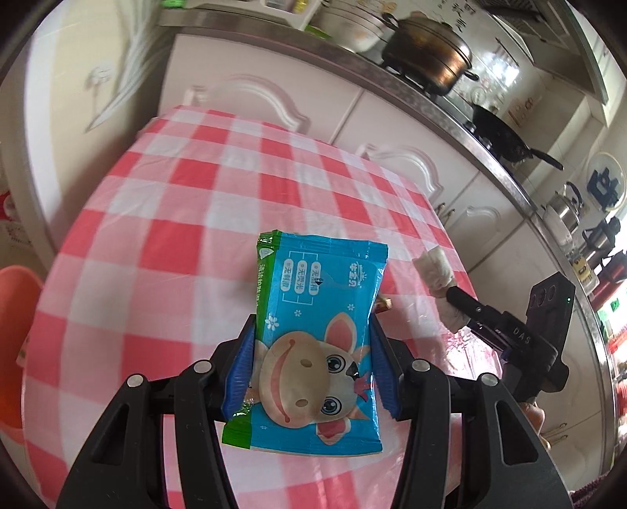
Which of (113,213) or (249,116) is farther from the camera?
(249,116)

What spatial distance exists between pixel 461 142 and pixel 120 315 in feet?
2.203

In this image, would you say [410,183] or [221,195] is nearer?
[221,195]

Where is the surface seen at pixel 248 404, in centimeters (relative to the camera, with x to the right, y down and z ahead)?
(-3.0, 6.6, 9.2)

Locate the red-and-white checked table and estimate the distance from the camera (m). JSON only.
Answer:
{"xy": [188, 203], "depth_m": 0.221}

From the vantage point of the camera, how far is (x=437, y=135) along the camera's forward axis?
46.7 cm

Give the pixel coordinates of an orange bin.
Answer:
[13, 333]

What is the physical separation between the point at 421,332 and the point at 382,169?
1.280 ft

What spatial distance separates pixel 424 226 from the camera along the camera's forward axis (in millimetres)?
431

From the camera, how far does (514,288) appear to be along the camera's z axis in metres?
0.696

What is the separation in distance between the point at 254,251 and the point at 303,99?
1.191 feet

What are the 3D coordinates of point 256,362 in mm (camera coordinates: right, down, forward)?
(-27, 47, 101)

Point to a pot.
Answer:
(427, 58)

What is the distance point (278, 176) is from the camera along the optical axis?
315 millimetres

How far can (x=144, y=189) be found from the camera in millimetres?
204

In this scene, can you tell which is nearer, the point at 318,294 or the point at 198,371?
the point at 198,371

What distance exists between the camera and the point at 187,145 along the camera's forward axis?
276mm

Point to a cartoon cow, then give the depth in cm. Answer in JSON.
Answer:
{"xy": [297, 381], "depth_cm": 9.5}

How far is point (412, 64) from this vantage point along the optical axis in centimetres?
46.0

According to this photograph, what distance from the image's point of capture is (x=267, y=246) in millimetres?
128

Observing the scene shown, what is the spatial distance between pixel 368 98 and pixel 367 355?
489mm
